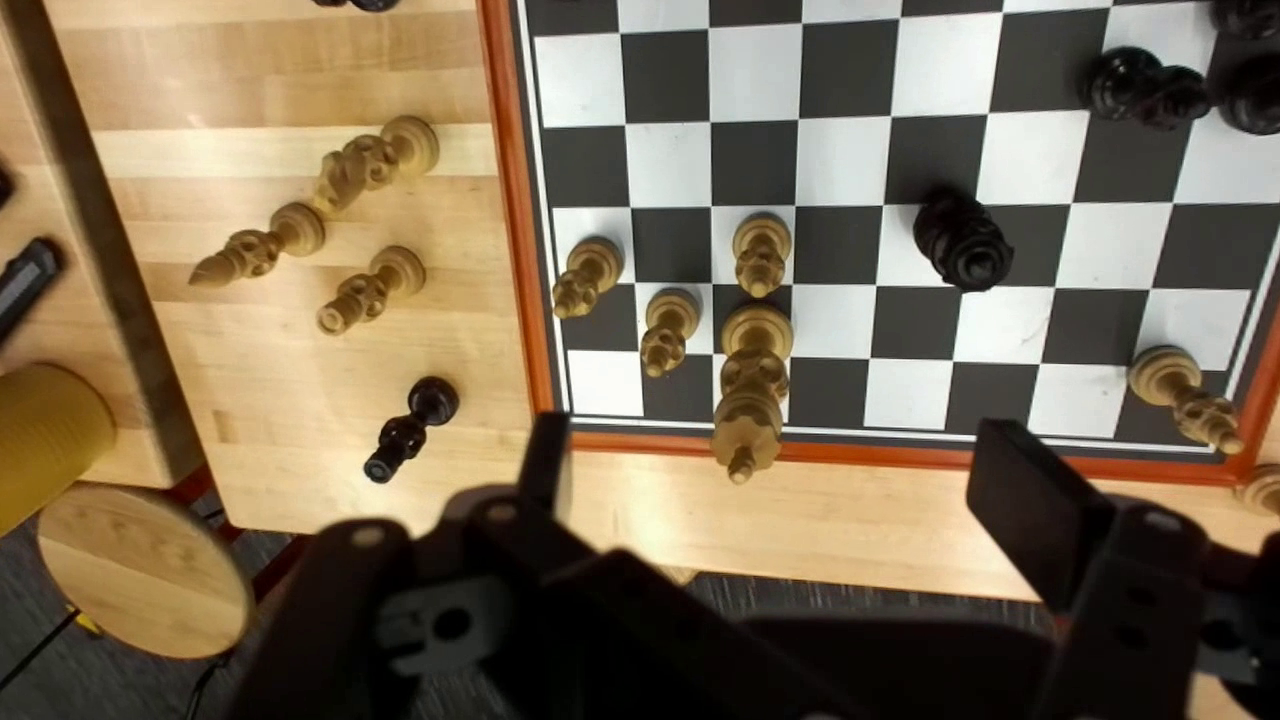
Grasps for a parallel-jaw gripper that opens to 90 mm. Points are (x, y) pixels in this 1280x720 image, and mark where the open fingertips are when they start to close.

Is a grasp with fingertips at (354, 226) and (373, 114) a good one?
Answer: Yes

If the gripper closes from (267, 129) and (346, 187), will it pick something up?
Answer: No

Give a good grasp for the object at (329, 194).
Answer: [[306, 161], [409, 180]]

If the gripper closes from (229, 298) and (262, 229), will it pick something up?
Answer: Yes

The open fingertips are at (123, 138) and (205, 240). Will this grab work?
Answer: No

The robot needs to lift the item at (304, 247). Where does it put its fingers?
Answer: [[222, 236], [259, 280]]

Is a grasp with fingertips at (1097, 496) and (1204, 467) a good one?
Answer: No

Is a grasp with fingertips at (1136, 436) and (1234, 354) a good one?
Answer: Yes

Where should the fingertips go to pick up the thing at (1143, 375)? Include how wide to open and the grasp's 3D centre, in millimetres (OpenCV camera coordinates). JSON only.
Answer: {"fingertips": [[1116, 432], [1279, 381]], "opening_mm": 62, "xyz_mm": [238, 20, 316]}

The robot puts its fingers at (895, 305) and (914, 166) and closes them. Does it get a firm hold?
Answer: No

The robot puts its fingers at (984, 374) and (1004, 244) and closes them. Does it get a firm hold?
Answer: No

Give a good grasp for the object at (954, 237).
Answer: [[952, 291], [965, 185]]

